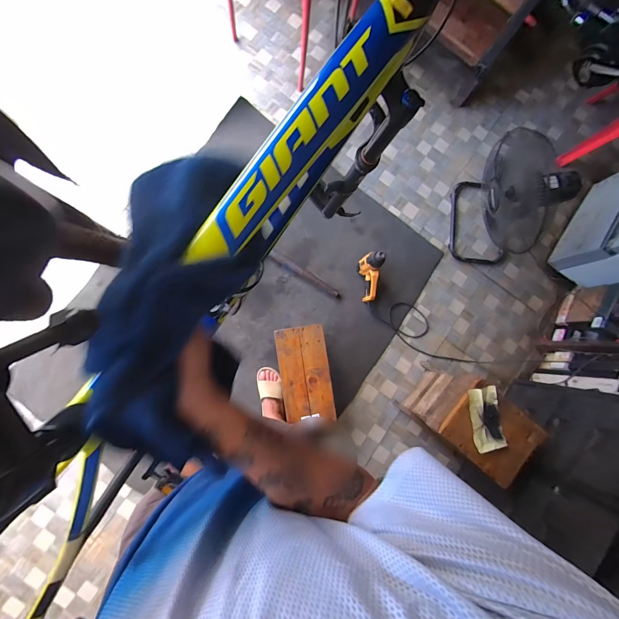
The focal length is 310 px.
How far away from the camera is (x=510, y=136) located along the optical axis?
1.19 m

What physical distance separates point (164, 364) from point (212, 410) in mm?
78

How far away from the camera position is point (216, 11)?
1.53 m

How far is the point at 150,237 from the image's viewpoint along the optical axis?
0.28m

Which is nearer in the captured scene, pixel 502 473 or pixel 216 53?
pixel 502 473

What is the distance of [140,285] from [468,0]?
1.85 m

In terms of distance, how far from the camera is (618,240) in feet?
3.99

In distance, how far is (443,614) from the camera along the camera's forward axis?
18.4 centimetres

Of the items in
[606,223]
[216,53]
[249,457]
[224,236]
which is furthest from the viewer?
[216,53]

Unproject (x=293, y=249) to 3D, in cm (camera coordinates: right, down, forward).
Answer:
(-8.1, -29.8, 154.2)

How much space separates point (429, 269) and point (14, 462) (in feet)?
5.28

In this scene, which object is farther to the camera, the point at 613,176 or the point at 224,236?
the point at 613,176

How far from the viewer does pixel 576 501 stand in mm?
982

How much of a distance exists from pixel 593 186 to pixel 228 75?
1831 millimetres

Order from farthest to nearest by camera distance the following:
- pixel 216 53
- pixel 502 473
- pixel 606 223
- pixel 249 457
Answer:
pixel 216 53 > pixel 606 223 > pixel 502 473 > pixel 249 457

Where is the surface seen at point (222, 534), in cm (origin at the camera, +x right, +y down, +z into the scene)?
(-9.2, 23.6, 32.6)

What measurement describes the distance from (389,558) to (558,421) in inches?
56.46

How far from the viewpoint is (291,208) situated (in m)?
0.45

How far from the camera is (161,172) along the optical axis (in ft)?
1.04

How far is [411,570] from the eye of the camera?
215mm

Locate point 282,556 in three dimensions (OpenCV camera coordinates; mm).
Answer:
(-22, 199, 250)

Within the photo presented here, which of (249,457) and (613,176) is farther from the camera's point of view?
(613,176)

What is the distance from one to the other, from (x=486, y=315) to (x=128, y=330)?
1.69 m
